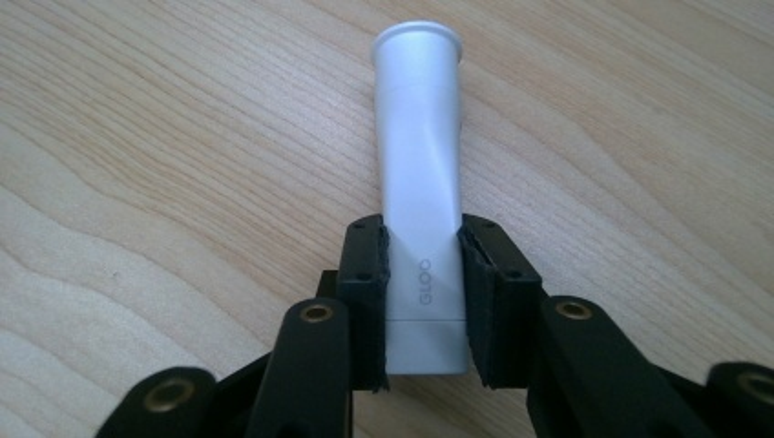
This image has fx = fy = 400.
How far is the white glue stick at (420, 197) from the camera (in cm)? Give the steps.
Actual size ≈ 1.5 cm
Opposite edges: (384, 198), (459, 196)
Size in pixels = sqrt((459 - 384)^2 + (198 - 196)^2) = 75 px
Depth = focal length * actual size / size in pixels = 400 * 1.5 / 75 = 8.0 cm
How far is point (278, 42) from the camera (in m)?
0.132
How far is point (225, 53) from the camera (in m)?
0.131
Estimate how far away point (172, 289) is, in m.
0.110
